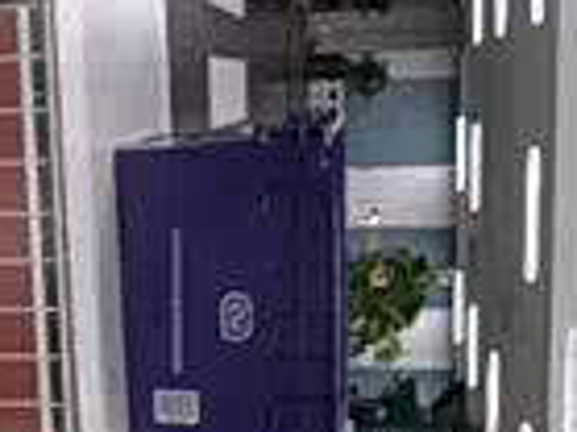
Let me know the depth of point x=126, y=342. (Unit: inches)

It's roughly 54 inches from the lens.

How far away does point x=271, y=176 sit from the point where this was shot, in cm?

129 centimetres from the camera.

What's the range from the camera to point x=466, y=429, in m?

That's 8.66 metres.

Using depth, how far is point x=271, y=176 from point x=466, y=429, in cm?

Approximately 783 centimetres.

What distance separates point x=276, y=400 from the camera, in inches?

Somewhere near 53 inches.

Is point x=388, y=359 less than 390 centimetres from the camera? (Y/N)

N

